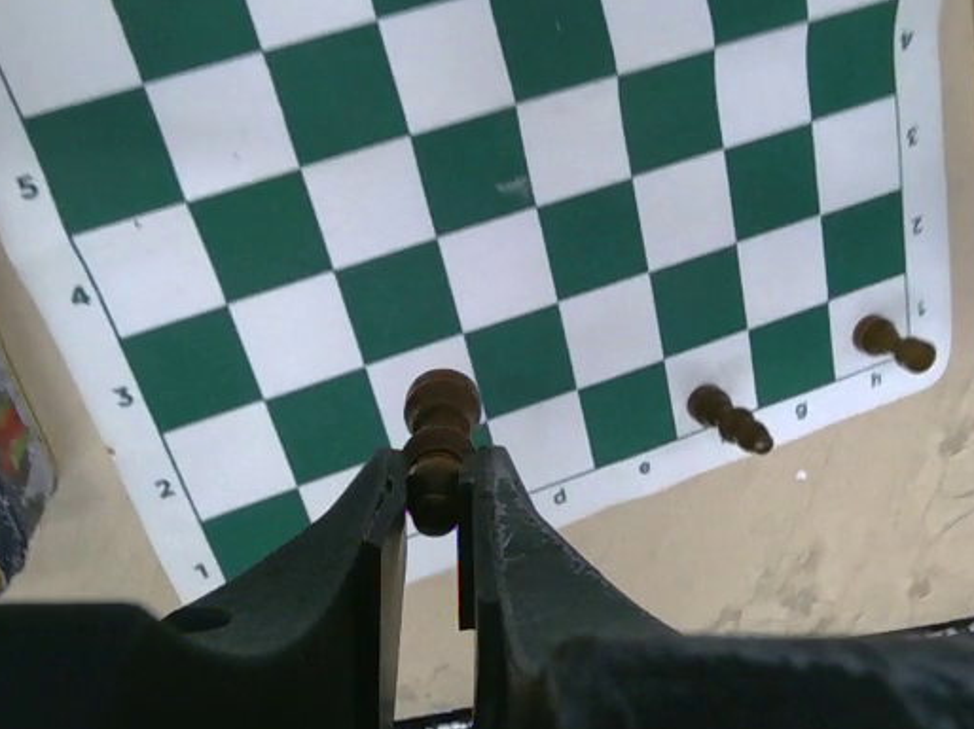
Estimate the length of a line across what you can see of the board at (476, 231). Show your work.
True span ≈ 34.9 cm
Edge pixels: (0, 231), (946, 231)
Span in the image = 946 - 0 = 946 px
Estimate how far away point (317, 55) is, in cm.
25.5
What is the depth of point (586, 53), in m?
0.275
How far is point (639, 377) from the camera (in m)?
0.321
